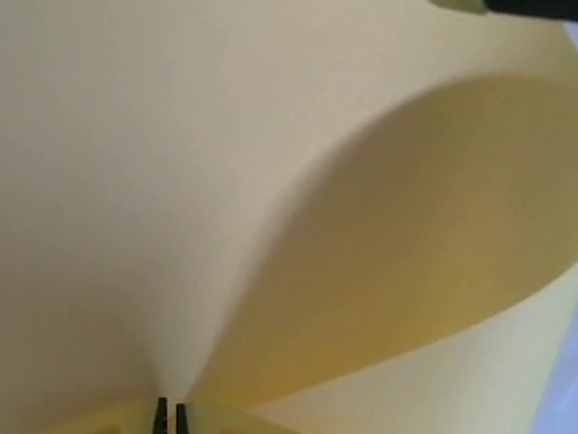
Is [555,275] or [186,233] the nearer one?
[186,233]

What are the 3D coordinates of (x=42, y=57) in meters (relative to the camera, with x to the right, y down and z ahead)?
(-0.030, -0.019, 0.082)

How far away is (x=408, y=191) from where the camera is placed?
0.107 meters

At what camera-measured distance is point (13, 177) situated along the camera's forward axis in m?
0.084

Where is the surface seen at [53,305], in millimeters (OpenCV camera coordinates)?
(-31, 12, 90)

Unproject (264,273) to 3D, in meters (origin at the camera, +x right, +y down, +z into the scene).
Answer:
(-0.004, 0.008, 0.101)

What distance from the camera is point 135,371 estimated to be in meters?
0.097

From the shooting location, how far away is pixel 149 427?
3.19 inches

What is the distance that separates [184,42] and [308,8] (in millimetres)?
17

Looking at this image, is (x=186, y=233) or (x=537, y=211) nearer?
(x=186, y=233)

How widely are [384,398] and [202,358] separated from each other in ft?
0.099

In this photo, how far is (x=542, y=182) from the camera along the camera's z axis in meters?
0.115

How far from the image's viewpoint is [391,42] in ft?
0.329

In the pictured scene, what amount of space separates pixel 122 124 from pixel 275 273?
0.099 feet

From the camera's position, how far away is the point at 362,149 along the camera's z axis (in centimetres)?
10.2

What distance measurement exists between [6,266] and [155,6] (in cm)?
3.8

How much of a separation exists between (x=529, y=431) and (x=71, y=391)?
3.01 inches

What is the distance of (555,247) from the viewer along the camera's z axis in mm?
120

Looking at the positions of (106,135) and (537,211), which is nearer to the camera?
(106,135)

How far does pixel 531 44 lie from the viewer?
109mm

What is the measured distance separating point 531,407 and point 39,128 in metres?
0.091
